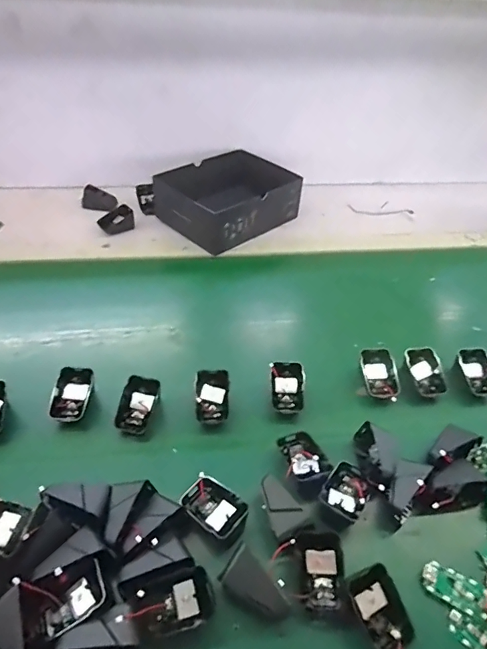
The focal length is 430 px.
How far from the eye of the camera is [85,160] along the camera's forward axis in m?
1.192

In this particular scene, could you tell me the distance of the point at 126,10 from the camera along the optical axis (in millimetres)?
896

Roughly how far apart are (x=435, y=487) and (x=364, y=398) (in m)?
0.155

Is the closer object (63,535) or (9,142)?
(63,535)

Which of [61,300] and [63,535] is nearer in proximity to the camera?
[63,535]

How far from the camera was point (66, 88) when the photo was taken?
100.2cm

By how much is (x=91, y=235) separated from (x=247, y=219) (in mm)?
305

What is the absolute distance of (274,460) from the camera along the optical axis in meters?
0.528

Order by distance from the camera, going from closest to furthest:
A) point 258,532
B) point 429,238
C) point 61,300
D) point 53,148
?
1. point 258,532
2. point 61,300
3. point 429,238
4. point 53,148

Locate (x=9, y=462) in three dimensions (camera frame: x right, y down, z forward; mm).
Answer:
(-281, 165, 520)

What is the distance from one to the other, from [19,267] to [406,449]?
680 mm

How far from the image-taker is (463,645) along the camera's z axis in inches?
15.55

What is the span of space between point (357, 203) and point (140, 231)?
489 millimetres

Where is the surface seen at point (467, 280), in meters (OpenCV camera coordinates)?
(0.413, -0.081, 0.802)

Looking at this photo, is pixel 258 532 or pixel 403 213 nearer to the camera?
pixel 258 532

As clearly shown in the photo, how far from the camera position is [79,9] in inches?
33.73

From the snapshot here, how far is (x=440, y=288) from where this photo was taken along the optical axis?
781 mm

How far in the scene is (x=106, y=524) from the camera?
1.406 ft

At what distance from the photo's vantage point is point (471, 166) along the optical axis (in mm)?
1026

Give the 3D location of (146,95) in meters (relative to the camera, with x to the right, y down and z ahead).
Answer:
(-0.245, -0.580, 1.100)

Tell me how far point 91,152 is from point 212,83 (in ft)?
1.224

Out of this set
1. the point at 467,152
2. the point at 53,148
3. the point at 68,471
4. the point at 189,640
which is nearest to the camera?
the point at 189,640

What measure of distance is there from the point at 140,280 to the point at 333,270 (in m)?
0.347
